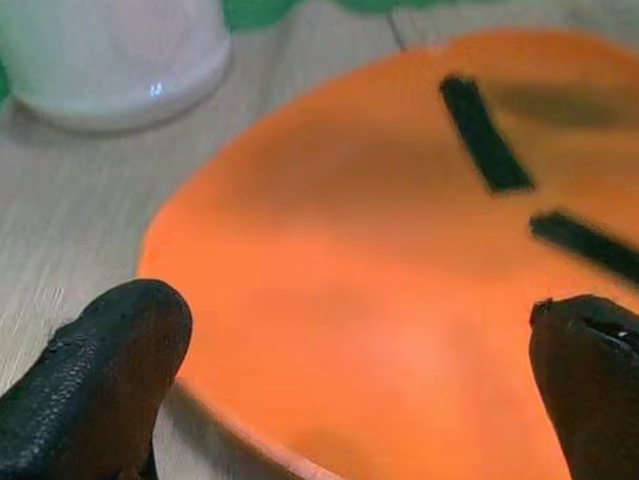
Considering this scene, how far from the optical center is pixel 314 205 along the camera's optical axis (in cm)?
21.0

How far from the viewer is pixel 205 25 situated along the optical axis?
262mm

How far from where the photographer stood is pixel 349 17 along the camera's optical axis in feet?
1.06

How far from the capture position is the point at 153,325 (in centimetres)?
8.4

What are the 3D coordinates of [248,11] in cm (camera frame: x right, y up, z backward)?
(-4.1, 13.1, -32.8)

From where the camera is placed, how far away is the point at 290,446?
0.447 feet

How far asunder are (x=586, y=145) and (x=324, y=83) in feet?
0.38

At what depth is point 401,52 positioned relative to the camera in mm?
272

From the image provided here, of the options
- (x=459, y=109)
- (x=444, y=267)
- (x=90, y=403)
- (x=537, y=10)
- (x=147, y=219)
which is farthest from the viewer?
(x=537, y=10)

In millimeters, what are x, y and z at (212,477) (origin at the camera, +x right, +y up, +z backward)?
(-28, -61, -141)

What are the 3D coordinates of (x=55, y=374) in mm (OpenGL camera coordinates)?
(-32, -16, -66)

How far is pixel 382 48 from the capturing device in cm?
30.1

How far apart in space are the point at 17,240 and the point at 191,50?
0.11m

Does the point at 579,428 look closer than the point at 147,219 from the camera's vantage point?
Yes

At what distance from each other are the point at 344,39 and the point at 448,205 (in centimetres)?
14.1

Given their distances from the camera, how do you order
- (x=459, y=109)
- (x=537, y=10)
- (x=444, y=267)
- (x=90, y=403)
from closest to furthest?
1. (x=90, y=403)
2. (x=444, y=267)
3. (x=459, y=109)
4. (x=537, y=10)

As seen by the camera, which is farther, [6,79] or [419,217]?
[6,79]

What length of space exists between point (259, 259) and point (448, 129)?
104 millimetres

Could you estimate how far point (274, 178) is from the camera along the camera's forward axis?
219 millimetres

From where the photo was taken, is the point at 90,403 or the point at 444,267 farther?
the point at 444,267

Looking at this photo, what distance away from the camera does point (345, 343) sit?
16.5 cm

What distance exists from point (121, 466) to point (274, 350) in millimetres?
90

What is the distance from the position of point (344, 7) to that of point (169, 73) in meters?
0.13
